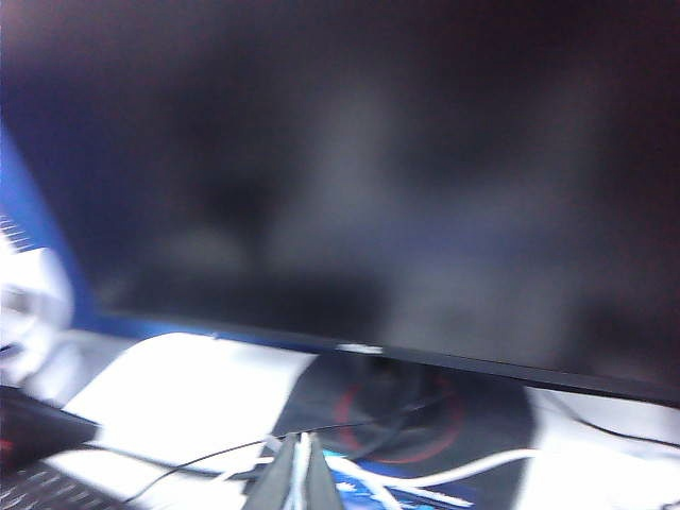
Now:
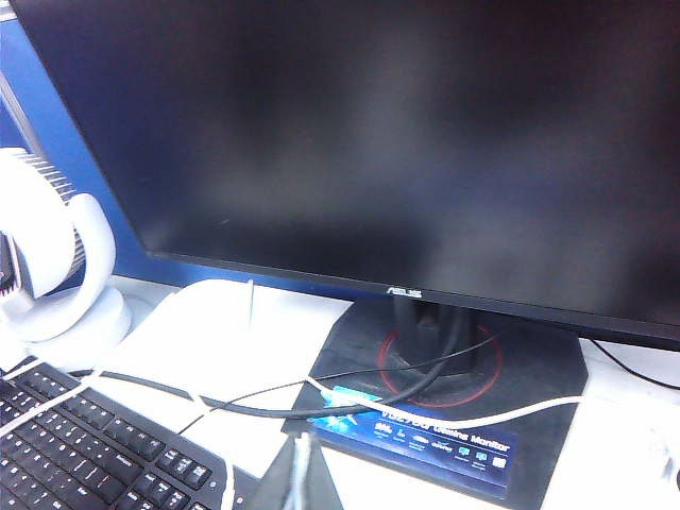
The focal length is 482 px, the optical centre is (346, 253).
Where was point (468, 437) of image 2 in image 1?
[431, 494]
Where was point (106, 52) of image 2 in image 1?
[70, 114]
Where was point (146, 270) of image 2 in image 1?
[102, 324]
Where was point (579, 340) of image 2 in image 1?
[533, 390]
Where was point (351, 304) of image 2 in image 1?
[311, 359]
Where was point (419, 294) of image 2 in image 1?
[379, 351]
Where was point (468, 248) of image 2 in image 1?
[422, 304]
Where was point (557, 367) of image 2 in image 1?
[514, 418]
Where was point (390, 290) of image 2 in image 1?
[351, 347]
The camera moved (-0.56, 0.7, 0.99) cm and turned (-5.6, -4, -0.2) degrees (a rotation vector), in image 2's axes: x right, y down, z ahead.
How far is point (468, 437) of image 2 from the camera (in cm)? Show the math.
Match in image 1: (431, 494)
Lens distortion: small
With the camera's turn undone = (431, 494) rotated by (5.6, 4, 0.2) degrees = (461, 441)
Parallax in x = 461 - 468 = -7 px, too small to triangulate
Depth by eye ≈ 41.7 cm
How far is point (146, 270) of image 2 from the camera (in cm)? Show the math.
Match in image 1: (102, 324)
Lens distortion: small
With the camera's turn undone = (102, 324) rotated by (5.6, 4, 0.2) degrees = (145, 274)
Parallax in y = 274 - 270 = 4 px, too small to triangulate
Depth by eye ≈ 81.6 cm
